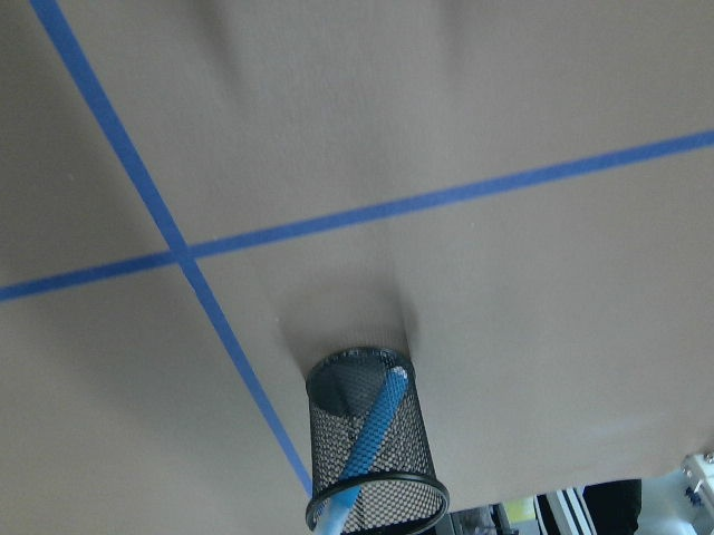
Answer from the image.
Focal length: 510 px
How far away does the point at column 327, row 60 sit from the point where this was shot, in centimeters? 23.0 centimeters
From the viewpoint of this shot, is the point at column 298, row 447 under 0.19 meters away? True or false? false
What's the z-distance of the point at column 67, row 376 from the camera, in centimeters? 34.9 centimeters
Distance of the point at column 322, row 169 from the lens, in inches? 10.5 inches
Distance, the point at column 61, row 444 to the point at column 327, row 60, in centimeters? 36.2 centimeters
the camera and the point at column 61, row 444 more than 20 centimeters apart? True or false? true
